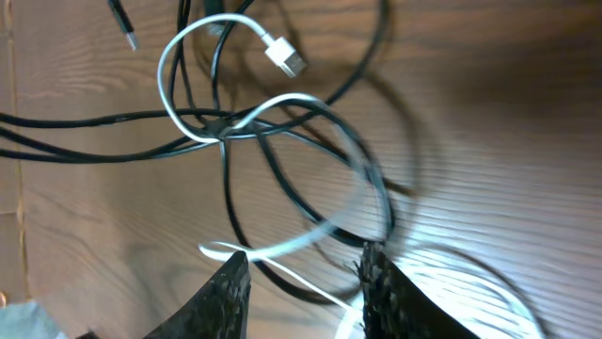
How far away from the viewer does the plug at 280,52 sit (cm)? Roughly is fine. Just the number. 21
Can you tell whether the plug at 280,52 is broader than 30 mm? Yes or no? no
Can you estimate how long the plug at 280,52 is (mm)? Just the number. 29
